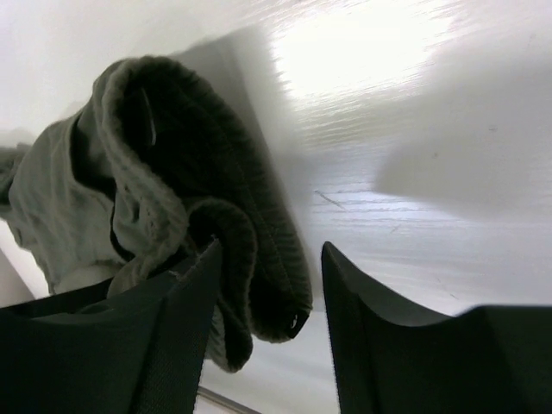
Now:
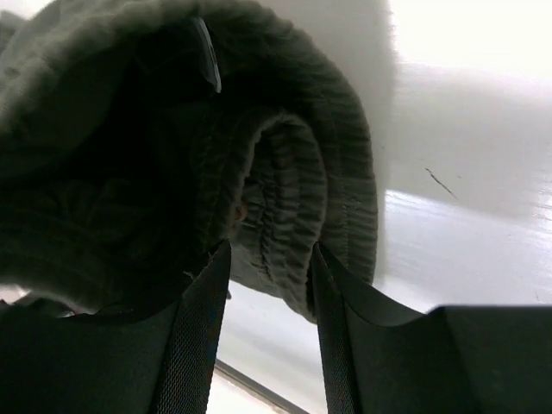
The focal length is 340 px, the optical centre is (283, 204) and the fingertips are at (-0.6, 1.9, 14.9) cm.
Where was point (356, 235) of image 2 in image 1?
[286, 258]
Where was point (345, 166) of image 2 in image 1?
[256, 200]
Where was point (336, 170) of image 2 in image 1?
[252, 206]
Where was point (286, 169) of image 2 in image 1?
[219, 219]
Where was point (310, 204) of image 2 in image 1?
[246, 239]
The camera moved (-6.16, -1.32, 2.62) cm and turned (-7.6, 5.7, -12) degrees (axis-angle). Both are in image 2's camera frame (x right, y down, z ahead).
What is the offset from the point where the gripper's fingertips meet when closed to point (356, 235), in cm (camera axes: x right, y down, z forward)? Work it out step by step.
In image 1: (286, 258)
Lens distortion: small
With the camera's turn undone = (286, 258) rotated by (7.6, -5.7, 12) degrees = (246, 209)
Disparity in x = 246 - 356 = -110 px
Pixels from centre = 246 - 283 = -37 px
Depth = (focal length * move right - pixels from centre * move ahead) / disparity = (340 * (-6.16) - (-37) * 2.62) / (-110) = (-2094.4 - (-96.94)) / (-110) = -1997.46 / (-110) = 18.2 cm
Right of the camera = (x - centre x) * depth / focal length = (356 - 283) * 18.2 / 340 = 3.9 cm
Down from the camera = (y - centre y) * depth / focal length = (235 - 204) * 18.2 / 340 = 1.7 cm
Offset = (right, down, depth) - fingertips = (3.9, 1.7, 18.2) - (-0.6, 1.9, 14.9) = (4.5, -0.2, 3.3) cm
Would closing now pinch that exact spot? no
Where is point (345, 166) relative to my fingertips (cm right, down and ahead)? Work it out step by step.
In image 1: (256, 200)
Lens distortion: small
With the camera's turn undone = (256, 200) rotated by (7.6, -5.7, 12) degrees = (228, 145)
Disparity in x = 228 - 345 = -117 px
Pixels from centre = 228 - 283 = -55 px
Depth = (focal length * move right - pixels from centre * move ahead) / disparity = (340 * (-6.16) - (-55) * 2.62) / (-117) = (-2094.4 - (-144.1)) / (-117) = -1950.3 / (-117) = 16.7 cm
Right of the camera = (x - centre x) * depth / focal length = (345 - 283) * 16.7 / 340 = 3.0 cm
Down from the camera = (y - centre y) * depth / focal length = (166 - 204) * 16.7 / 340 = -1.9 cm
Offset = (right, down, depth) - fingertips = (3.0, -1.9, 16.7) - (-0.6, 1.9, 14.9) = (3.6, -3.8, 1.8) cm
Would closing now pinch that exact spot? no
